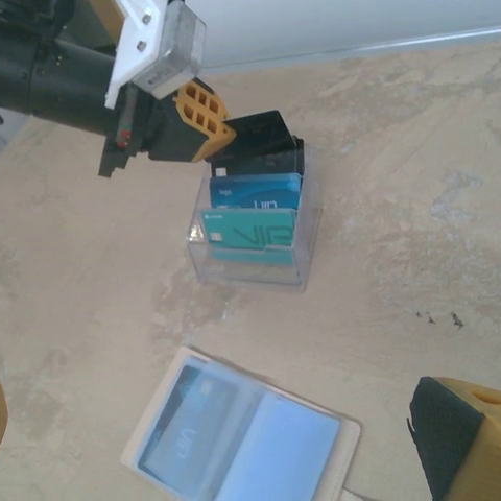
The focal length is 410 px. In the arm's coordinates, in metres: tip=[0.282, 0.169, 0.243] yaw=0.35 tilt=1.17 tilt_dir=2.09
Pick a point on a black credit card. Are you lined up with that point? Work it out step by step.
Black credit card: at (266, 129)
Going straight down, the gripper lands: below the image
Offset right in the image ≈ -0.001 m
Offset up in the image ≈ 0.265 m
Image right, in the arm's axes = (cos(yaw), sin(yaw)) = (cos(0.35), sin(0.35)) = (0.939, 0.343)
Image up, in the arm's axes = (-sin(yaw), cos(yaw)) = (-0.343, 0.939)
Move = offset right × image right + offset up × image up = -0.001 × (0.939, 0.343) + 0.265 × (-0.343, 0.939) = (-0.092, 0.248) m
Goal = tip + move = (0.282, 0.169) + (-0.092, 0.248) = (0.190, 0.417) m
Distance to move = √((-0.092)² + 0.248²) = 0.265 m
Lined up (within 0.02 m)? 0.265 ≥ 0.02, so no
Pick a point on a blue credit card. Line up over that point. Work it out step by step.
Blue credit card: at (188, 433)
Going straight down, the gripper lands: below the image
Offset right in the image ≈ -0.109 m
Offset up in the image ≈ 0.052 m
Image right, in the arm's axes = (cos(yaw), sin(yaw)) = (cos(0.35), sin(0.35)) = (0.939, 0.343)
Image up, in the arm's axes = (-sin(yaw), cos(yaw)) = (-0.343, 0.939)
Move = offset right × image right + offset up × image up = -0.109 × (0.939, 0.343) + 0.052 × (-0.343, 0.939) = (-0.120, 0.011) m
Goal = tip + move = (0.282, 0.169) + (-0.120, 0.011) = (0.162, 0.180) m
Distance to move = √((-0.120)² + 0.011²) = 0.121 m
Lined up already (within 0.02 m)? 0.121 ≥ 0.02, so no
